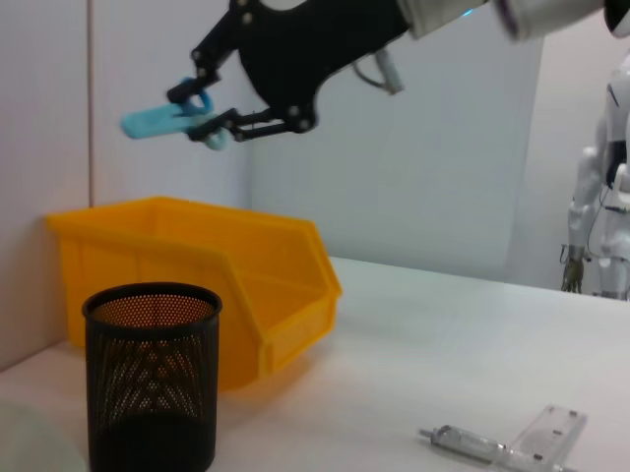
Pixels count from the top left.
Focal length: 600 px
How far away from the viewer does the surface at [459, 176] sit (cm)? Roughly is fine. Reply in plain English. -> The estimated depth of the surface at [459, 176] from the camera is 84 cm.
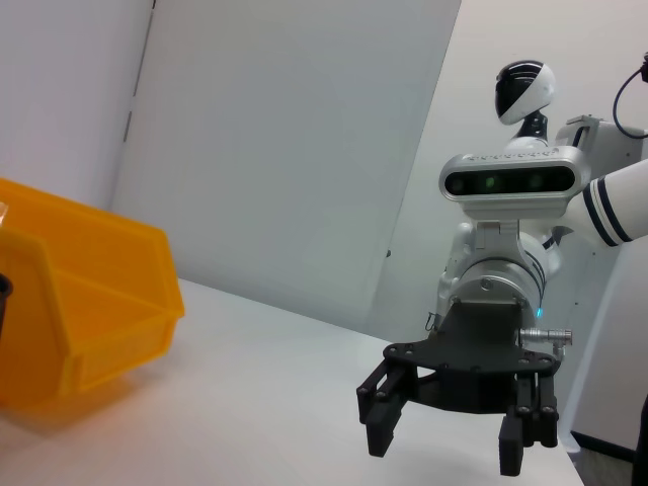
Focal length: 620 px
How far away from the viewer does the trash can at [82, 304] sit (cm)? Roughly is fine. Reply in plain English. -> The estimated depth of the trash can at [82, 304] from the camera is 51 cm.
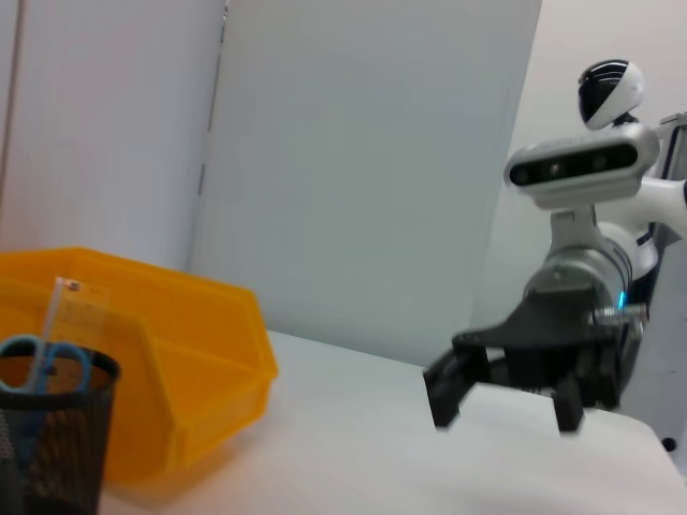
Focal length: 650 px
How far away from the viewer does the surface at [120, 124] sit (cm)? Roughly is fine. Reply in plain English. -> The estimated depth of the surface at [120, 124] from the camera is 67 cm.
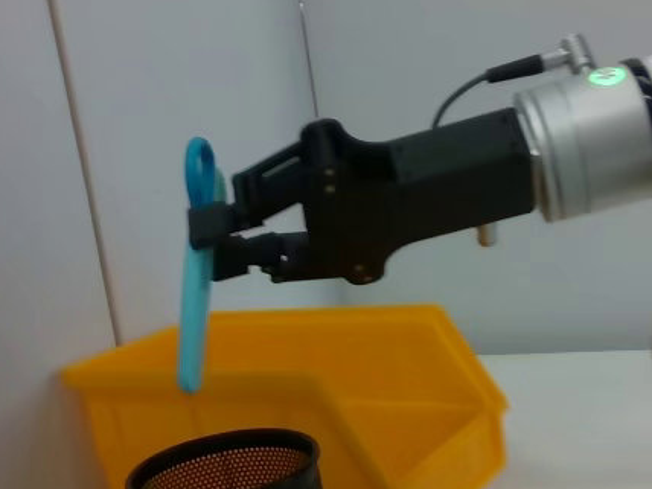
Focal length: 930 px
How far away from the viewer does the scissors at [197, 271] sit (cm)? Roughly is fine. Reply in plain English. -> The estimated depth of the scissors at [197, 271] from the camera is 42 cm.
